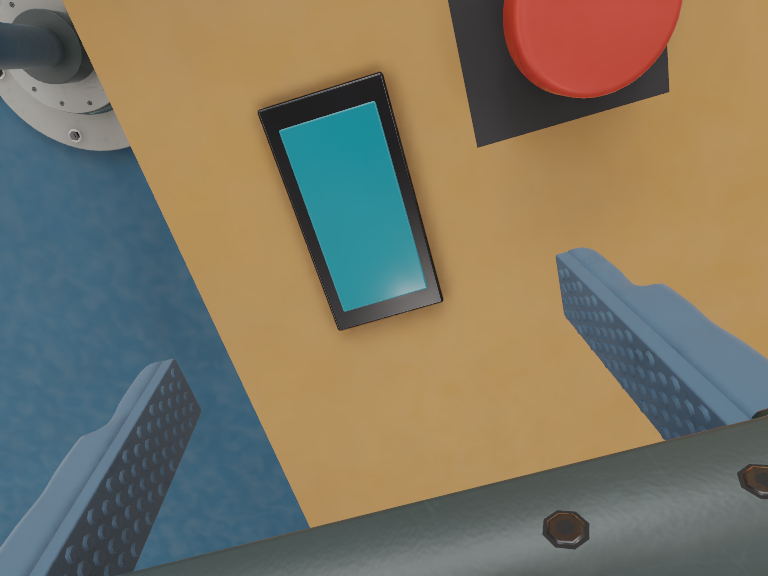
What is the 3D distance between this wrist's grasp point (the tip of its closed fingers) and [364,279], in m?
0.168

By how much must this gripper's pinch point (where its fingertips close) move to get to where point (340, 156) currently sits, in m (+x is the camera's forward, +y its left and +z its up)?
(0.137, 0.020, 0.086)

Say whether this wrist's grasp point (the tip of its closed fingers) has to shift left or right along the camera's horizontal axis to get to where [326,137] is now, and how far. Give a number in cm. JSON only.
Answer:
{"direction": "left", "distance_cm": 2.7}

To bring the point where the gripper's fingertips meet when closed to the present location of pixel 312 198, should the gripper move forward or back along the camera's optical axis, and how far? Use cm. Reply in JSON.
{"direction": "forward", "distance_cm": 14.5}

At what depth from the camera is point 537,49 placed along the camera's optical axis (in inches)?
9.20

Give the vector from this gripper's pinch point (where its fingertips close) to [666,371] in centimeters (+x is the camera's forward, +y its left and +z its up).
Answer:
(-5.9, -5.4, -0.1)

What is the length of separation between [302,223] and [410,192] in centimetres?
6.5

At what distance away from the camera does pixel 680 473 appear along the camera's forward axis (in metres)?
0.057

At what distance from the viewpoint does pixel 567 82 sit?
0.240 metres

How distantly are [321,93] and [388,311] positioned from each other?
13.3 cm

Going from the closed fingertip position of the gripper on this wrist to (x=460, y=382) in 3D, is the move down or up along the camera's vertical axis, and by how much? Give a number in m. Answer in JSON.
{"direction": "down", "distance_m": 0.052}

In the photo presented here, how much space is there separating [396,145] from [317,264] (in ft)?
0.274

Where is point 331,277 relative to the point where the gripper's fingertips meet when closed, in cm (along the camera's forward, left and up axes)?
(16.6, 2.8, 2.0)

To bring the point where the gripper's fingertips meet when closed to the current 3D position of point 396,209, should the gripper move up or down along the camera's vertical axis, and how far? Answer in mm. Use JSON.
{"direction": "up", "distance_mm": 59}

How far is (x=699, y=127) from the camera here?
301mm

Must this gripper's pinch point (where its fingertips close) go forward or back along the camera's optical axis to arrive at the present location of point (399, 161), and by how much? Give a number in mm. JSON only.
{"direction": "forward", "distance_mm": 140}

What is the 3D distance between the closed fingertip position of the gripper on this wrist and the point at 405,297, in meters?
0.175

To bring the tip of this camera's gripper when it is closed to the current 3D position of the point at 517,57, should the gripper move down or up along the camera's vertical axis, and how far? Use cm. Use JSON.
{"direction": "up", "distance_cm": 12.0}

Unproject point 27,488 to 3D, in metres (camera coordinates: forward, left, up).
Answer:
(1.462, 0.993, -0.558)

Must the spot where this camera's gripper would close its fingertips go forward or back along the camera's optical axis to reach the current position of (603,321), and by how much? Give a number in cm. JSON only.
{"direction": "back", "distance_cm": 3.4}
